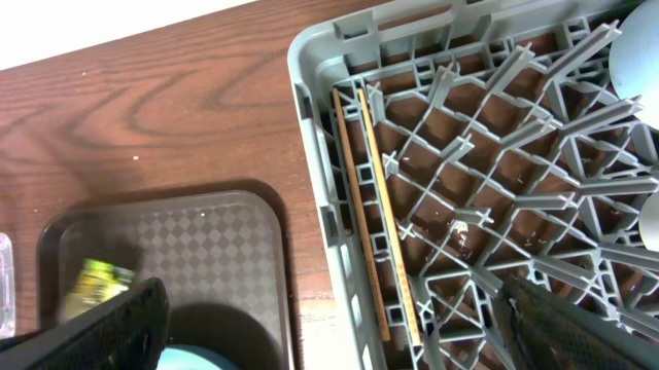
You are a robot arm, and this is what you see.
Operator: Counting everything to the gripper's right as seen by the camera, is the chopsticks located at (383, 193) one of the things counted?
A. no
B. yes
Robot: B
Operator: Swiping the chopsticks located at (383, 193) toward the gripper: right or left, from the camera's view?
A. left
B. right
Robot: A
